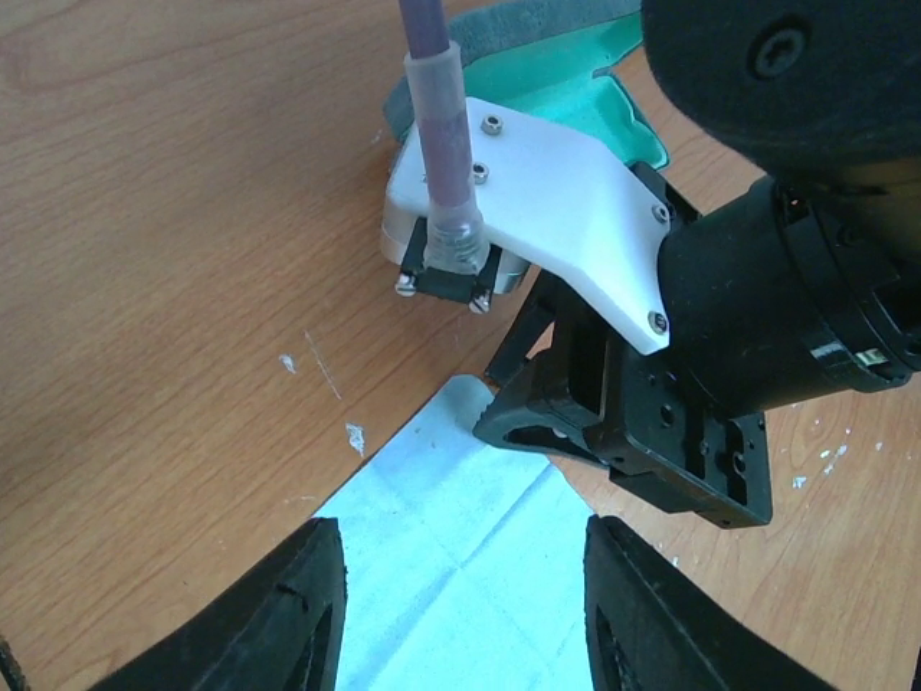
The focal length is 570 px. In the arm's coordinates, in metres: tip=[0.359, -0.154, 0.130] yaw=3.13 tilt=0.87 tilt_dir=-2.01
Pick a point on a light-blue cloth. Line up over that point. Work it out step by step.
Light-blue cloth: at (462, 529)
Where the gripper would land: (314, 547)
Gap right in the image ≈ 0.058 m
Gap up in the image ≈ 0.007 m
Image right, in the arm's axes = (cos(yaw), sin(yaw)) = (cos(3.13), sin(3.13)) = (-1.000, 0.012)
Image up, in the arm's axes = (-sin(yaw), cos(yaw)) = (-0.012, -1.000)
Move = gap right * image right + gap up * image up = 0.058 * (-1.000, 0.012) + 0.007 * (-0.012, -1.000) = (-0.058, -0.006) m
Target = tip + move = (0.359, -0.154) + (-0.058, -0.006) = (0.301, -0.160) m
Distance to move = sqrt((-0.058)^2 + (-0.006)^2) = 0.058 m
Lined up already (within 0.02 m)? 0.058 >= 0.02, so no
